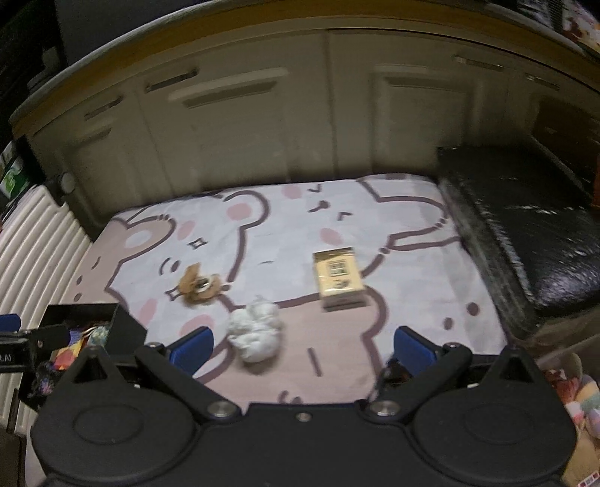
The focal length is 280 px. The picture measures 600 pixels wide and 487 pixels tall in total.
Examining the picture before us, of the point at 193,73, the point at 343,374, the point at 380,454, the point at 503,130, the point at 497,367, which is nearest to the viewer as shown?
the point at 380,454

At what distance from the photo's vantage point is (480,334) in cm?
28.6

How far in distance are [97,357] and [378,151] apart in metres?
0.513

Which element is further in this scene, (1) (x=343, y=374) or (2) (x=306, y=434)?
(1) (x=343, y=374)

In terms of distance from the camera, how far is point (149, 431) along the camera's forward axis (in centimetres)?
4.3

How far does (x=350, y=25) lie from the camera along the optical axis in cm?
30.0

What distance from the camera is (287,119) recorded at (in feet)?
1.430

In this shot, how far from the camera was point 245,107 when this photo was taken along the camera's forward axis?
41.7cm

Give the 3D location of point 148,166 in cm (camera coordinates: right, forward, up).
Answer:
(-32.7, 49.3, 19.6)

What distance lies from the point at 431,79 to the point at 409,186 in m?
0.202

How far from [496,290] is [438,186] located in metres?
0.247

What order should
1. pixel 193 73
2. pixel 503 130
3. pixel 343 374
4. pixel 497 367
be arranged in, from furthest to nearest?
pixel 503 130 > pixel 193 73 > pixel 343 374 > pixel 497 367

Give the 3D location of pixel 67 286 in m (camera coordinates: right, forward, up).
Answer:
(-0.497, 0.426, -0.053)

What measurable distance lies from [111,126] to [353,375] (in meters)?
0.599

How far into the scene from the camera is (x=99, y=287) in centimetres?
40.4

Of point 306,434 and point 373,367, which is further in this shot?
point 373,367

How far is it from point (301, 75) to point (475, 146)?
0.341 metres

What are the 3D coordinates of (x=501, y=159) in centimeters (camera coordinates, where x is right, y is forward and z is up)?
(35.0, 38.9, 18.2)

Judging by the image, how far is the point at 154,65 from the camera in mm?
329

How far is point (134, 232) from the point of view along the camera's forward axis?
1.599 ft

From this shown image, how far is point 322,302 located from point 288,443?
0.963ft

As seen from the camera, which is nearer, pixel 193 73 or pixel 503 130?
pixel 193 73

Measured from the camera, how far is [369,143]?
0.467 metres
